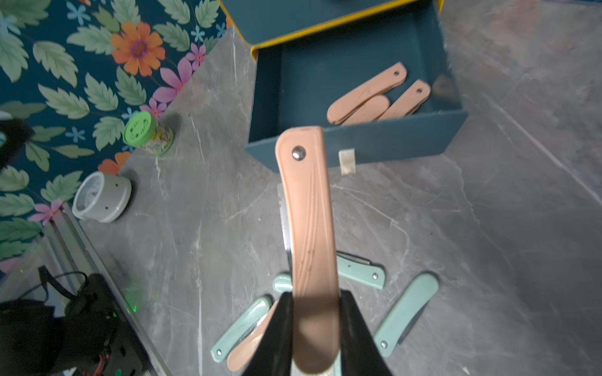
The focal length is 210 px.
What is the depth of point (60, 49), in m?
0.39
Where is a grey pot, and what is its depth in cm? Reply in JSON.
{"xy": [101, 196], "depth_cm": 37.3}
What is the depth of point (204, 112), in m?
0.44
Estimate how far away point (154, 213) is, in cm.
38.9
